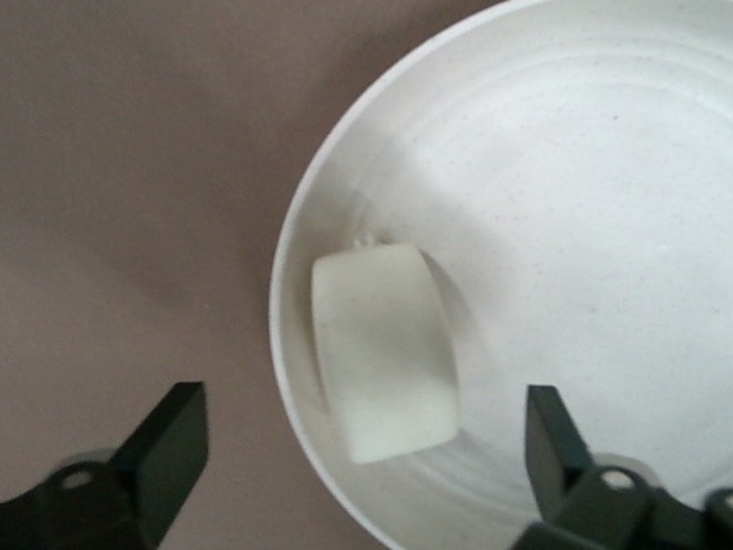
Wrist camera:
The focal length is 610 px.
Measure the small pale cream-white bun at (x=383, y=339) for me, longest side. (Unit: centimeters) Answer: 5.7 centimeters.
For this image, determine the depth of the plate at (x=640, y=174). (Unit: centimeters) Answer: 18.3 centimeters.
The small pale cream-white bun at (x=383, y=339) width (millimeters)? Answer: 36 millimeters.
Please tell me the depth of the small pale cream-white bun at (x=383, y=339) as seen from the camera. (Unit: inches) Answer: 6.3 inches.
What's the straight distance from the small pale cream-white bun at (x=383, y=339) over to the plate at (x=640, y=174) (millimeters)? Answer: 92 millimeters.
